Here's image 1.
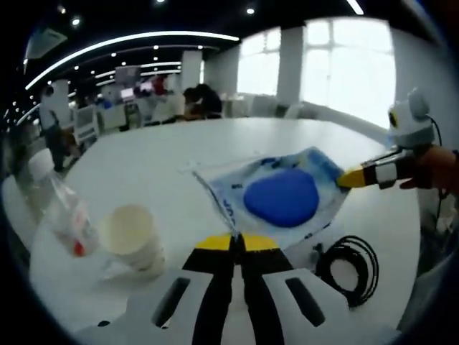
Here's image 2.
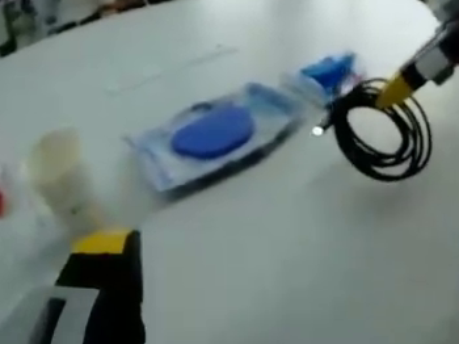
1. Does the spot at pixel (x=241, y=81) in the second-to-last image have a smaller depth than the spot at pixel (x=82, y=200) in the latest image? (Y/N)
N
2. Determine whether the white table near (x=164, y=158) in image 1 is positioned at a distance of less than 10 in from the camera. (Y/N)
N
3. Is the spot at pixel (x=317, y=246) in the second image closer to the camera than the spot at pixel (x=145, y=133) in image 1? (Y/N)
Y
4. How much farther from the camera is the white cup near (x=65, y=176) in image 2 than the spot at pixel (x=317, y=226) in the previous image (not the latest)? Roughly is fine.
2 in
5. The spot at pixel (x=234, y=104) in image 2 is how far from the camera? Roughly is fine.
15 in
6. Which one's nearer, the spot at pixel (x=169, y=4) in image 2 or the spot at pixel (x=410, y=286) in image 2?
The spot at pixel (x=410, y=286) in image 2
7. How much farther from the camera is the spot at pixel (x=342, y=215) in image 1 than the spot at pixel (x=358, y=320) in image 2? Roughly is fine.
3 in
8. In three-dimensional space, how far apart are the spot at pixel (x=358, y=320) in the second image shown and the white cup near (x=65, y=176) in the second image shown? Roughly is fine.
10 in
